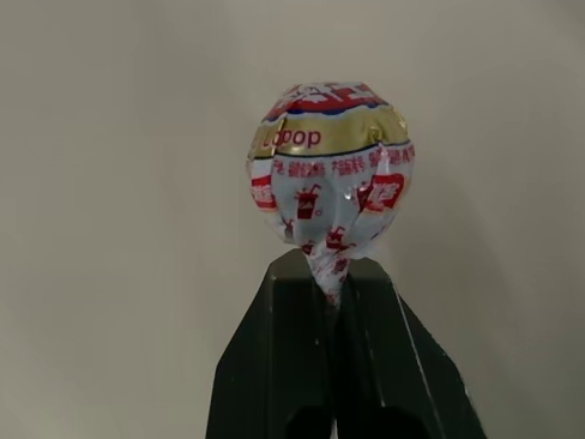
### How far does the camera sit from the lollipop located at x=331, y=174? (in inches)
2.9

### Estimate, in the real 3D scene, the distance from the spot at pixel x=365, y=173 to the lollipop located at x=331, y=174. (in inches)
0.2

### At what distance from the camera does the spot at pixel x=228, y=358 appear? (in inches)
2.6

### Give me the range from the camera to the spot at pixel x=269, y=203. (in inches)
3.1

### How far back from the lens is the spot at pixel x=377, y=342? (in inches)
2.6

### Find the depth of the spot at pixel x=258, y=139. (in inches)
3.2

### Is the spot at pixel x=365, y=173 less than 1 inch from the camera? (Y/N)
N

